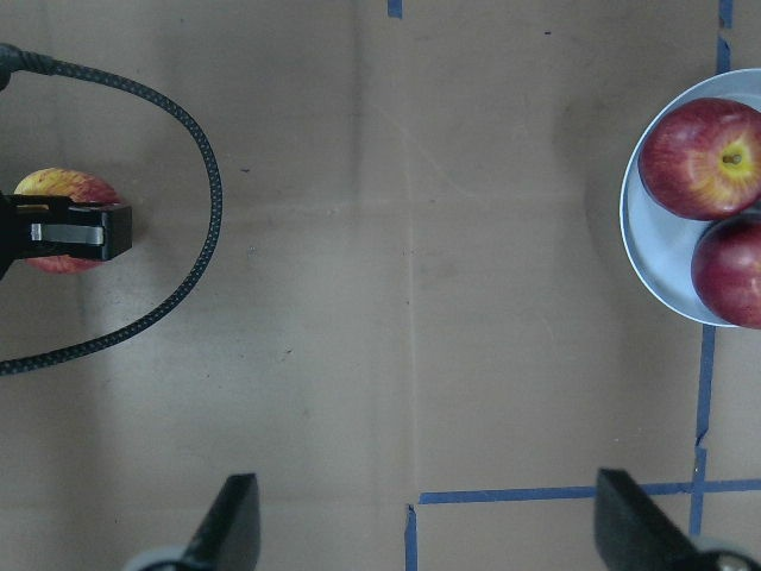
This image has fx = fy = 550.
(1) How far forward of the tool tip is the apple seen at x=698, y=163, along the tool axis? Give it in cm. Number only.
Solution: 19.0
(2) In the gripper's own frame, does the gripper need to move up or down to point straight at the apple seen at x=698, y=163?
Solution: up
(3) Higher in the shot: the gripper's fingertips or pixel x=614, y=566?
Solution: the gripper's fingertips
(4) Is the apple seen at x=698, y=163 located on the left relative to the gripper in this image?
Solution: no
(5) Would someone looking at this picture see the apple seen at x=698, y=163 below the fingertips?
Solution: no
